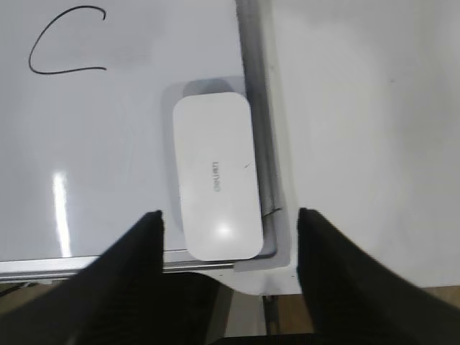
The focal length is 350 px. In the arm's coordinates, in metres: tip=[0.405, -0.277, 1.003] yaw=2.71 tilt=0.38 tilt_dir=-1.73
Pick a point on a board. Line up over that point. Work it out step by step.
Board: at (359, 129)
Where the gripper would land: (245, 179)
Offset right in the image ~ 0.097 m
Offset up in the image ~ 0.039 m
Image right, in the arm's axes = (cos(yaw), sin(yaw)) = (cos(2.71), sin(2.71)) = (-0.908, 0.418)
Image up, in the arm's axes = (-sin(yaw), cos(yaw)) = (-0.418, -0.908)
Move = offset right * image right + offset up * image up = 0.097 * (-0.908, 0.418) + 0.039 * (-0.418, -0.908) = (-0.104, 0.005) m
Target = tip + move = (0.405, -0.277) + (-0.104, 0.005) = (0.301, -0.272) m
Length of the move = sqrt((-0.104)**2 + 0.005**2) = 0.104 m
Lined up to begin with (within 0.02 m)? 0.104 >= 0.02, so no
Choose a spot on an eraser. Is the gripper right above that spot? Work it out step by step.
Eraser: at (215, 175)
Where the gripper would land: (245, 179)
Offset right in the image ~ -0.022 m
Offset up in the image ~ 0.003 m
Image right, in the arm's axes = (cos(yaw), sin(yaw)) = (cos(2.71), sin(2.71)) = (-0.908, 0.418)
Image up, in the arm's axes = (-sin(yaw), cos(yaw)) = (-0.418, -0.908)
Move = offset right * image right + offset up * image up = -0.022 * (-0.908, 0.418) + 0.003 * (-0.418, -0.908) = (0.019, -0.012) m
Target = tip + move = (0.405, -0.277) + (0.019, -0.012) = (0.424, -0.289) m
Length of the move = sqrt(0.019**2 + (-0.012)**2) = 0.022 m
Lined up (within 0.02 m)? 0.022 >= 0.02, so no
